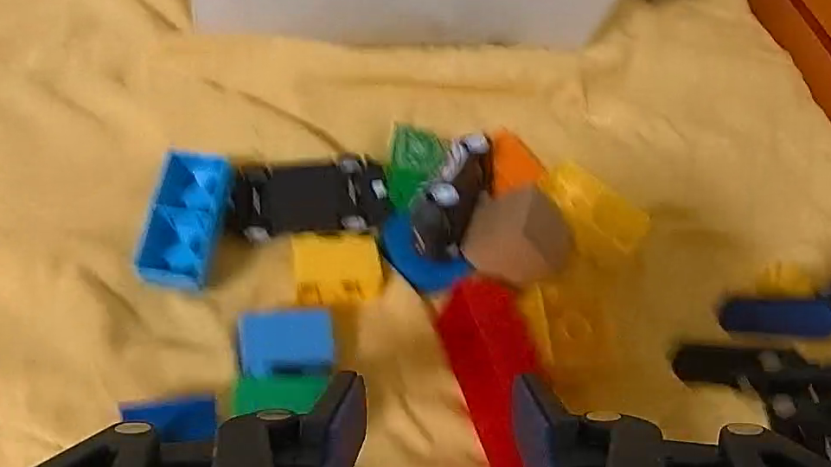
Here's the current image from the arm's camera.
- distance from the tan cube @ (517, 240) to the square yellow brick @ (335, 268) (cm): 6.6
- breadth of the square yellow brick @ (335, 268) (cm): 3.1
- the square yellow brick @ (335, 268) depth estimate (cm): 22.3
